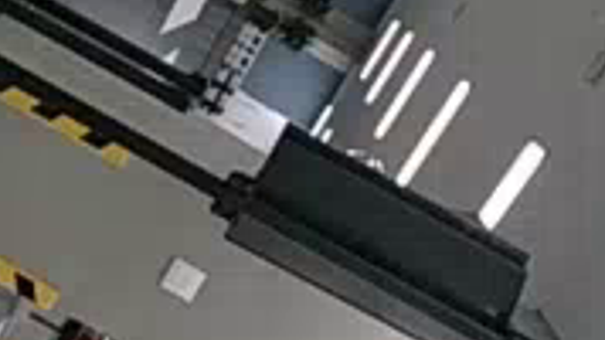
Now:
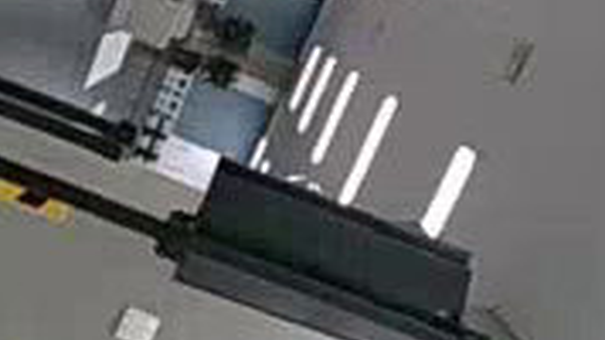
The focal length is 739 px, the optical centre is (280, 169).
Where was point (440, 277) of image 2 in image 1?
[493, 274]
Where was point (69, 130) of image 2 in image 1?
[138, 75]
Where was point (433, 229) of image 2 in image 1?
[490, 222]
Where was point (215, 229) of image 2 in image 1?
[272, 195]
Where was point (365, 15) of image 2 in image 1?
out of view
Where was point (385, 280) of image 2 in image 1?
[437, 270]
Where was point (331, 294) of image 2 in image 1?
[380, 276]
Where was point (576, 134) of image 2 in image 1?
out of view
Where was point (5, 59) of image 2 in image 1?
out of view
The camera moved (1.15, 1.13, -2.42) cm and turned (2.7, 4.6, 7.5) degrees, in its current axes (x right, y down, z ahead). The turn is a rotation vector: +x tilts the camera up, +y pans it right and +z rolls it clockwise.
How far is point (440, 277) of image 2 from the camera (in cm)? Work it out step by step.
Same point in image 1: (493, 274)
Lens distortion: small
With the camera's turn undone = (493, 274) rotated by (-2.7, -4.6, -7.5) degrees = (445, 283)
Disparity in y = 283 - 277 = 6 px, too small to triangulate
Depth: about 182.9 cm
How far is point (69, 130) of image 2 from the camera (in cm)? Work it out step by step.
Same point in image 1: (138, 75)
Lens distortion: small
With the camera's turn undone = (138, 75) rotated by (-2.7, -4.6, -7.5) degrees = (67, 132)
Disparity in x = 67 - 69 = -2 px, too small to triangulate
Depth: about 240.9 cm
